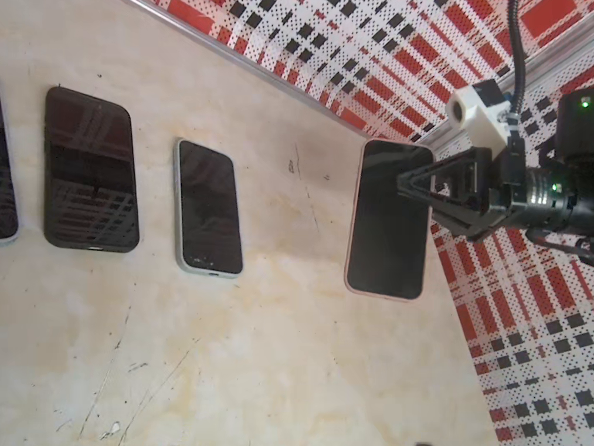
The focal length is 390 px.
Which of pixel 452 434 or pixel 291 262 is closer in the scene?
pixel 291 262

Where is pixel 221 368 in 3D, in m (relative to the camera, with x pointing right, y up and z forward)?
(-0.070, -0.129, 0.367)

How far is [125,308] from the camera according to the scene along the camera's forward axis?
334 millimetres

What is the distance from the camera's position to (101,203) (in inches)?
13.93

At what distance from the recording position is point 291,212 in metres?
0.538

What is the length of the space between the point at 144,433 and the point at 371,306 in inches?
13.73

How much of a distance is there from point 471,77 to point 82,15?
666 millimetres

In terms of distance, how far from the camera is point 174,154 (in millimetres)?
445

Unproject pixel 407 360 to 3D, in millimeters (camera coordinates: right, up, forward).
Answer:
(162, -187, 566)

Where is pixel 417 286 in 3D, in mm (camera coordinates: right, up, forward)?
(117, -58, 382)

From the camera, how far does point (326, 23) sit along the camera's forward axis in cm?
65.4

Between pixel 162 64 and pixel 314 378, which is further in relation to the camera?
pixel 162 64

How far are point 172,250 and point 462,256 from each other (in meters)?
0.634

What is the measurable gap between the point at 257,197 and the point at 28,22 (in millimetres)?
285

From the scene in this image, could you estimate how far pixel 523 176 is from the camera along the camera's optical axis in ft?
1.101

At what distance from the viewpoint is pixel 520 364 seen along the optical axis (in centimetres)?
69.5

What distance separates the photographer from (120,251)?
34.9cm

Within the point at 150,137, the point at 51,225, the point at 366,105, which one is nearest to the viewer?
the point at 51,225

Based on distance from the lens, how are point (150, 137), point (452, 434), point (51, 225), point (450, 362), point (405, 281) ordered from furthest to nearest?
point (450, 362)
point (452, 434)
point (150, 137)
point (405, 281)
point (51, 225)

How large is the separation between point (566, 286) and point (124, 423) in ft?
2.296

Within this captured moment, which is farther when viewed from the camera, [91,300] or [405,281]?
[405,281]

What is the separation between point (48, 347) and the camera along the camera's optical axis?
28.5 centimetres

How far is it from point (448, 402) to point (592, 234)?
333 millimetres
